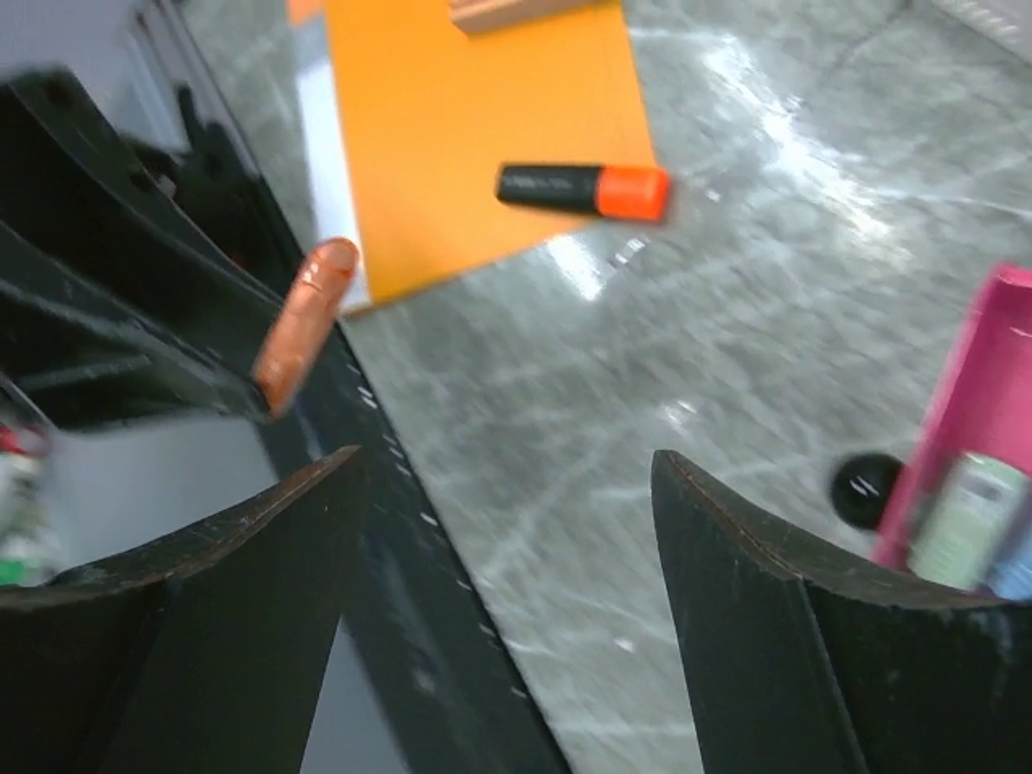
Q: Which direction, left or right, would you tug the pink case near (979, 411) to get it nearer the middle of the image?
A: left
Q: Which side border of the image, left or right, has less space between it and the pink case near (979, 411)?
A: right
